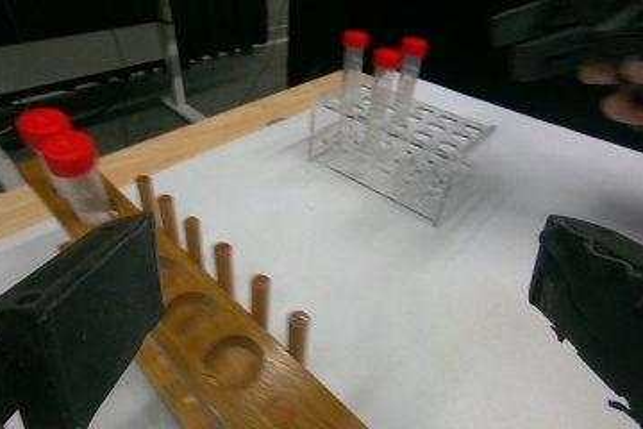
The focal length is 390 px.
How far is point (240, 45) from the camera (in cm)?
244.9
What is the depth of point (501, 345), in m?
0.257
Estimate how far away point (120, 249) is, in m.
0.072
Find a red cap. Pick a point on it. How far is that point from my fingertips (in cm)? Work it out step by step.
Where the fingertips would meet: pixel (342, 240), depth ≈ 11.4 cm
Red cap: pixel (68, 149), depth ≈ 16.9 cm
Forward = object depth − fingertip depth = 16.9 − 11.4 = 5.5 cm
Right of the fingertips ≈ -11.5 cm
Down from the fingertips ≈ -3.6 cm
Distance = √(forward² + right² + down²) = √(5.5² + (-11.5)² + (-3.6)²) = 13.2 cm
